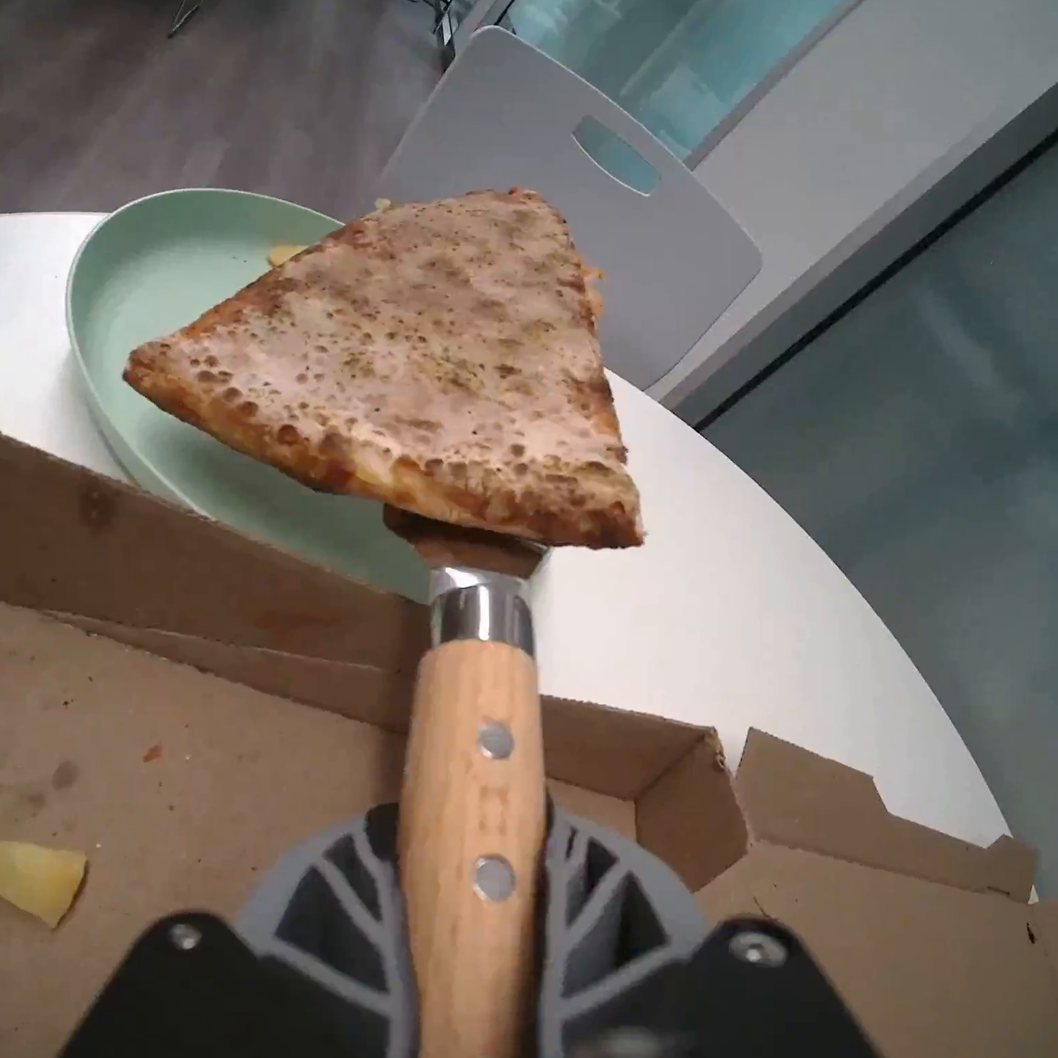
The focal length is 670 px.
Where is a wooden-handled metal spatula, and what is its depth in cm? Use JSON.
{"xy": [470, 814], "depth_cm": 9.1}
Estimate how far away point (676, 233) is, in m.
0.77
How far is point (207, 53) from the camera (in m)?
1.90
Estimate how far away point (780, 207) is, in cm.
95.4
